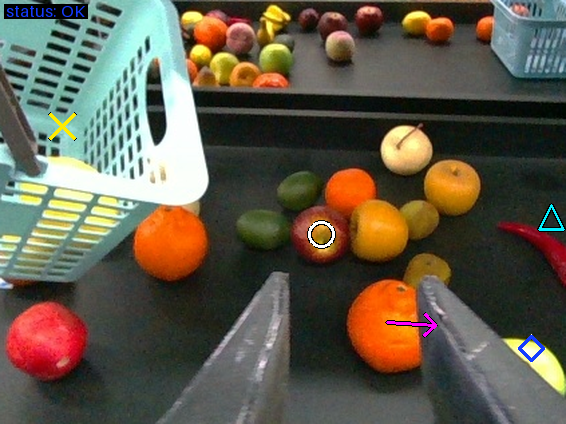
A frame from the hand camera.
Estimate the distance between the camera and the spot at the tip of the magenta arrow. Estimated at 3.4 in.
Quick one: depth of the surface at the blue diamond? Somewhere near 21.6 in.
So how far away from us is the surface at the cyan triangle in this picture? Close to 33.1 in.
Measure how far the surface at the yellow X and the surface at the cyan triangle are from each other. Straight line: 28.8 in.
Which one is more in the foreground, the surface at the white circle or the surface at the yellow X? It's the surface at the yellow X.
